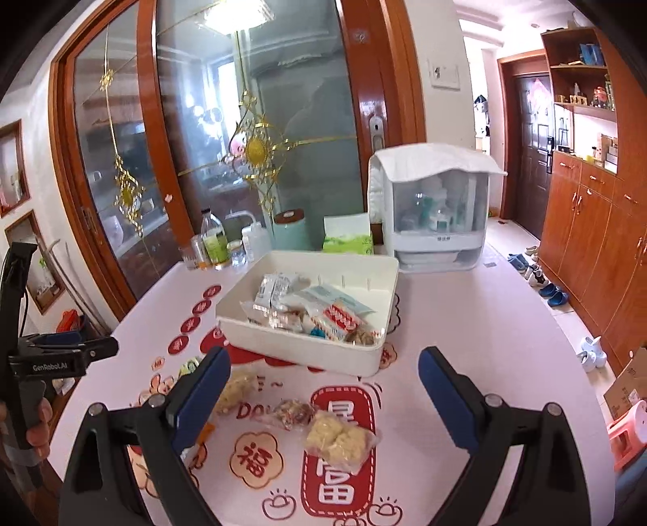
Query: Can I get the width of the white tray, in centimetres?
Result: Roughly 32.2 centimeters.
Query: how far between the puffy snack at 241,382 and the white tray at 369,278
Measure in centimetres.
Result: 33.6 centimeters or so.
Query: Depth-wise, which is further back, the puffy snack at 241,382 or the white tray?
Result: The white tray is the more distant one.
